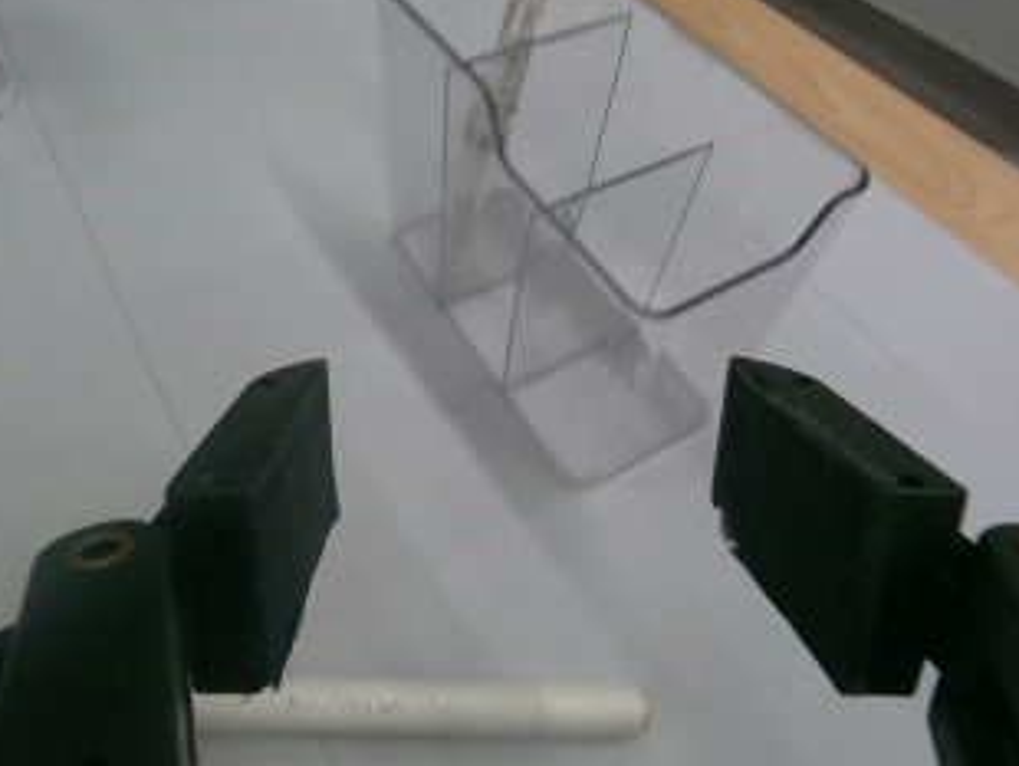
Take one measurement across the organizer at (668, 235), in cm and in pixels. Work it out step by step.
Physical size ≈ 10.7 cm
Edge pixels: (459, 326), (661, 26)
Size in pixels = √((661 − 459)² + (326 − 26)²) = 362 px
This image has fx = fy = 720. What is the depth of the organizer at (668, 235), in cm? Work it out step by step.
Depth = focal length × physical size / size in pixels = 720 × 10.7 / 362 = 21.3 cm
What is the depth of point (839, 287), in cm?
27.3
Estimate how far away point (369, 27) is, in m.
0.358
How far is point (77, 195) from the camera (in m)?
0.283
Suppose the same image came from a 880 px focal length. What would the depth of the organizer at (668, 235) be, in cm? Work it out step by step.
Depth = focal length × physical size / size in pixels = 880 × 10.7 / 362 = 26.0 cm
